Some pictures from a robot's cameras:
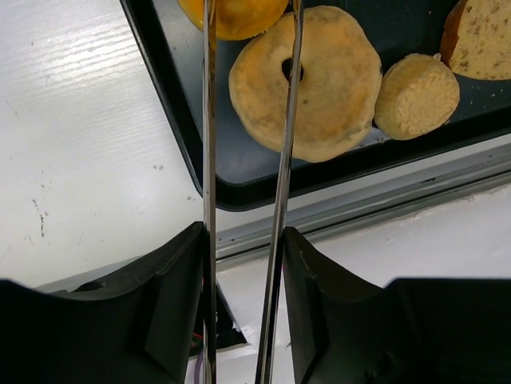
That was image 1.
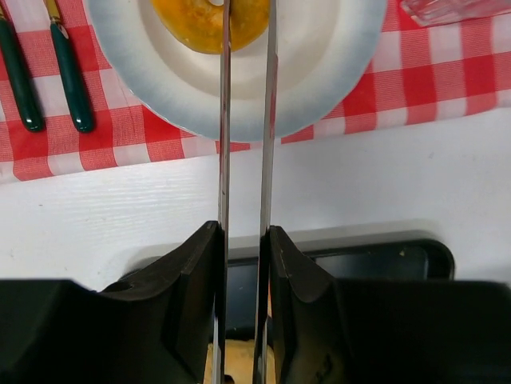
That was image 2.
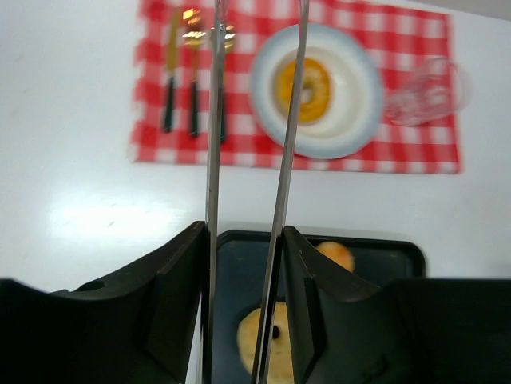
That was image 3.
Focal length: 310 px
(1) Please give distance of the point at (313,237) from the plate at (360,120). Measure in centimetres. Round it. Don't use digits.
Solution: nineteen centimetres
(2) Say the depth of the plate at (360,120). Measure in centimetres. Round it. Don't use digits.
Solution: forty-eight centimetres
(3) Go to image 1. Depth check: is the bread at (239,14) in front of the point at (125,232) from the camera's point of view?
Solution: yes
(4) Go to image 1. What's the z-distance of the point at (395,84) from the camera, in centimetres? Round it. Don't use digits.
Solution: twenty-four centimetres
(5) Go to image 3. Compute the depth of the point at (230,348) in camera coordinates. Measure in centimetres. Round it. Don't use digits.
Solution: forty-four centimetres
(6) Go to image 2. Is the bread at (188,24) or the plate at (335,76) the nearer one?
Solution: the bread
